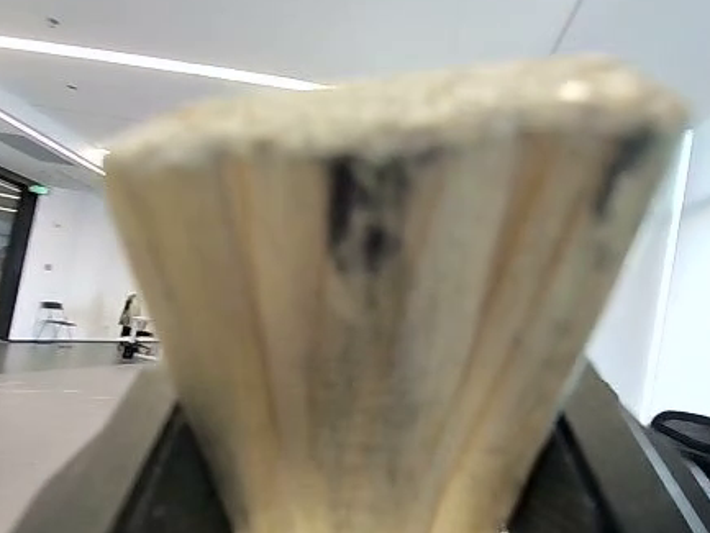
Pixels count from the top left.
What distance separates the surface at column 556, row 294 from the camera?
5.4 cm
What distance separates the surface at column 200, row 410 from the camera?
6.0 cm
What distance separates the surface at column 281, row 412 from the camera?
5.9 cm
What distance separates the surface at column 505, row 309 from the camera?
5.4 cm
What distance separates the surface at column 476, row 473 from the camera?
6.3 cm
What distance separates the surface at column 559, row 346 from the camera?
5.7 cm
